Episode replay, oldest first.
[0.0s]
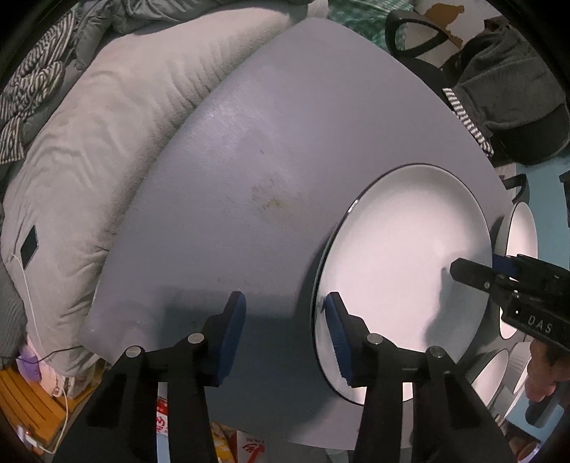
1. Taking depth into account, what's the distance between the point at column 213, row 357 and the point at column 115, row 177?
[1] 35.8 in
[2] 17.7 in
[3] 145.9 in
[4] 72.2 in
[2] 17.7 in
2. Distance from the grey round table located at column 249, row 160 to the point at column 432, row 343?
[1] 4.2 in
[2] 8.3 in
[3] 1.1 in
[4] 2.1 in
[2] 8.3 in
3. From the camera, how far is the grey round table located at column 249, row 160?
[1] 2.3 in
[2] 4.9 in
[2] 4.9 in
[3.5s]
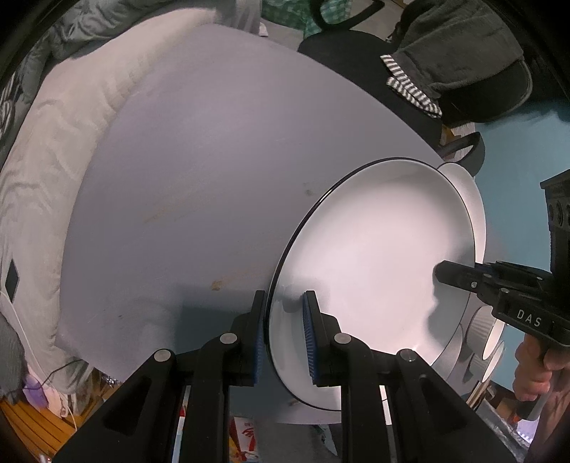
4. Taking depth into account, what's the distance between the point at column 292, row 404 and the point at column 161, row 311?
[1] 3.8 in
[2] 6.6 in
[2] 6.6 in
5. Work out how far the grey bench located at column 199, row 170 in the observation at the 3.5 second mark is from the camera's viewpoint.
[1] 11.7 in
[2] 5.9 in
[2] 5.9 in
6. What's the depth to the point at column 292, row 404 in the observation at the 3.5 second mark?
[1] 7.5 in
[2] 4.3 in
[1] 7.5 in
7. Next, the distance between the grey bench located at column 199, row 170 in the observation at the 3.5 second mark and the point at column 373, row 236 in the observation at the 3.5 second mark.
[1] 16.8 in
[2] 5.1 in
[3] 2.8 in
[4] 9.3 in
[2] 5.1 in
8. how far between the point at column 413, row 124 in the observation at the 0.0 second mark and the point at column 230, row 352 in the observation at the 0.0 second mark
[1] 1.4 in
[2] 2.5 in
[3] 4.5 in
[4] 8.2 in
[4] 8.2 in
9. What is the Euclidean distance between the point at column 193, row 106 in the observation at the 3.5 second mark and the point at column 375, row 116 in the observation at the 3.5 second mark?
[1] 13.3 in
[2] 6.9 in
[2] 6.9 in
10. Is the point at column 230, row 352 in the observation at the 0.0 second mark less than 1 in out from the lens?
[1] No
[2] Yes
[1] No
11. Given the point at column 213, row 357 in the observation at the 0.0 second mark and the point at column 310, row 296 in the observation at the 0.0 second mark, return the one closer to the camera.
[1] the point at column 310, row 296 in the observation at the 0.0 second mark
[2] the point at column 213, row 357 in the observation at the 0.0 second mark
[2] the point at column 213, row 357 in the observation at the 0.0 second mark
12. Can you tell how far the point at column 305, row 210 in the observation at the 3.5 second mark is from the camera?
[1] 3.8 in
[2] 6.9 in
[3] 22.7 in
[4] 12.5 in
[2] 6.9 in
